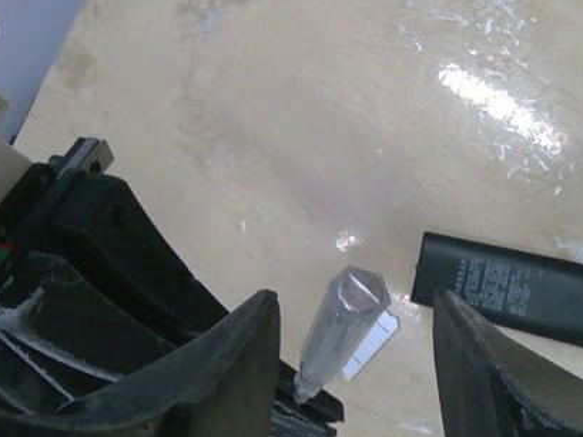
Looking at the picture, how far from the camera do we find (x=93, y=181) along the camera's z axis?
0.557ft

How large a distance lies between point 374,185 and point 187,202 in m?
0.167

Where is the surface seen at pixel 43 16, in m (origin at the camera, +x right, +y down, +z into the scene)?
(-0.236, -0.194, 0.571)

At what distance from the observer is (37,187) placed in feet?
0.563

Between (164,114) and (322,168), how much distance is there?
0.165 meters

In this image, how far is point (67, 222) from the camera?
0.527 feet

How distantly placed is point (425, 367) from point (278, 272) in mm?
129

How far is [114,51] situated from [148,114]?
7.7 cm

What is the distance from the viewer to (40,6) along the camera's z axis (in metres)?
0.565

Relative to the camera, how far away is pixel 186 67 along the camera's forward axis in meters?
0.483

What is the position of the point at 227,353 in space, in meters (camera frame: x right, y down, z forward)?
(-0.011, 0.024, 0.100)

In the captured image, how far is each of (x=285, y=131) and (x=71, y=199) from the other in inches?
10.70

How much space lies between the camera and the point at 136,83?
51.4cm

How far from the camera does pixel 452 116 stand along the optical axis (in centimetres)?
35.5

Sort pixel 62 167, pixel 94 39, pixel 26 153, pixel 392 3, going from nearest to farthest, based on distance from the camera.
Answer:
pixel 62 167
pixel 392 3
pixel 94 39
pixel 26 153

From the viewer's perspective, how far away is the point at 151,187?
0.495m

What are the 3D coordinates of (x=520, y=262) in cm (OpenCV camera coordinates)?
(13.3, 2.6, 31.2)

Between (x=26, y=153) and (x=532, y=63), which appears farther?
(x=26, y=153)

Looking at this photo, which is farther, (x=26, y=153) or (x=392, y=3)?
(x=26, y=153)

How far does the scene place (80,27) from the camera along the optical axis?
0.560 metres

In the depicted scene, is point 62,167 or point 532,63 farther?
point 532,63

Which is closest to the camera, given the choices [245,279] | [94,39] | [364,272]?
[364,272]

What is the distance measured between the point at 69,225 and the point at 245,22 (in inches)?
13.11
